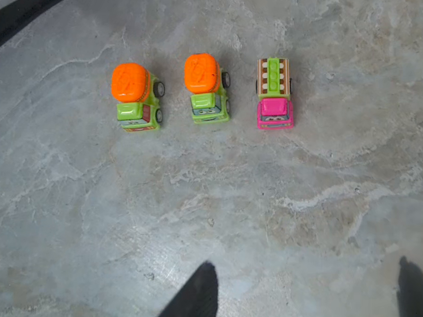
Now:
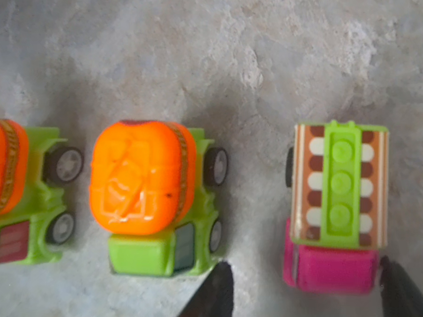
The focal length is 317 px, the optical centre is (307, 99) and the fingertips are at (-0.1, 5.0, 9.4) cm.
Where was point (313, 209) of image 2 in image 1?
[264, 84]
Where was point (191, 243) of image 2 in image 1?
[220, 102]
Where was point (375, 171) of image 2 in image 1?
[284, 71]
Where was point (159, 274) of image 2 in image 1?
[210, 106]
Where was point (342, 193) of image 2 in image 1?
[273, 78]
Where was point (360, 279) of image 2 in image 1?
[282, 107]
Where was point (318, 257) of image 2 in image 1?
[267, 100]
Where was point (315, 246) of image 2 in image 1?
[266, 96]
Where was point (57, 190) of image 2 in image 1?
[157, 98]
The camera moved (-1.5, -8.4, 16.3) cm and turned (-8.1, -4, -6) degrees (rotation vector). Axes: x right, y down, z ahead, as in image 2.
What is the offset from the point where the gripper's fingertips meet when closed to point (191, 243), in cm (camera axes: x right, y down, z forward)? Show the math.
Same point in image 1: (220, 102)
Lens distortion: small
With the camera's turn undone = (220, 102) rotated by (8.1, 4, 6) degrees = (245, 49)
Disparity in y = 49 - 243 = -194 px
Pixels from centre = 49 - 99 = -50 px
Depth = (focal length * move down - pixels from centre * move ahead) / disparity = (317 * (-8.4) - (-50) * 16.3) / (-194) = (-2662.8 - (-815)) / (-194) = -1847.8 / (-194) = 9.5 cm
Right of the camera: about -3.5 cm
Down from the camera: about 4.0 cm
Offset = (right, down, depth) - fingertips = (-3.5, 4.0, 9.5) - (-0.1, 5.0, 9.4) = (-3.4, -1.0, 0.1) cm
Would the fingertips close on that exact spot? maybe
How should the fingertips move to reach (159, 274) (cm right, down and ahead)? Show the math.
Same point in image 1: (210, 106)
Lens distortion: small
With the camera's turn undone = (210, 106) rotated by (8.1, 4, 6) degrees = (235, 52)
Disparity in y = 52 - 274 = -222 px
Pixels from centre = 52 - 99 = -47 px
Depth = (focal length * move down - pixels from centre * move ahead) / disparity = (317 * (-8.4) - (-47) * 16.3) / (-222) = (-2662.8 - (-766.1)) / (-222) = -1896.7 / (-222) = 8.5 cm
Right of the camera: about -4.0 cm
Down from the camera: about 4.4 cm
Offset = (right, down, depth) - fingertips = (-4.0, 4.4, 8.5) - (-0.1, 5.0, 9.4) = (-3.9, -0.6, -0.9) cm
Would the fingertips close on that exact spot? maybe
